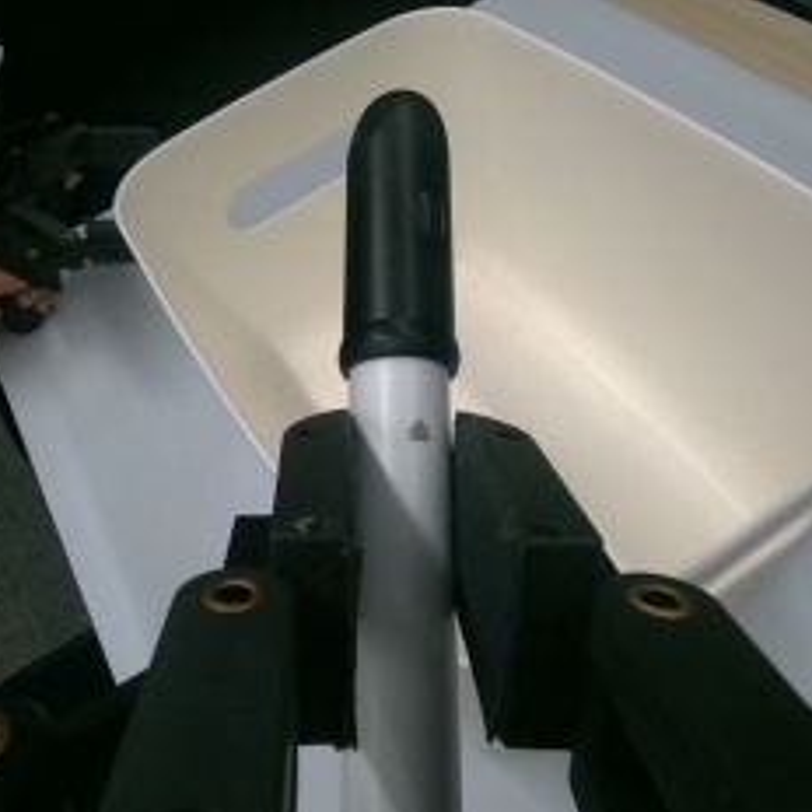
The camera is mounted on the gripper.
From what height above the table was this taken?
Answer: 32.9 centimetres
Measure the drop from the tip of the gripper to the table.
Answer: 23.2 centimetres
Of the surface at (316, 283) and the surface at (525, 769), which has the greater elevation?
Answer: The surface at (316, 283)
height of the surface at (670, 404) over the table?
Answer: 1.6 centimetres
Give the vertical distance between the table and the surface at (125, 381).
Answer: 0.0 centimetres
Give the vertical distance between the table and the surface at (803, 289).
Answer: 11.5 centimetres
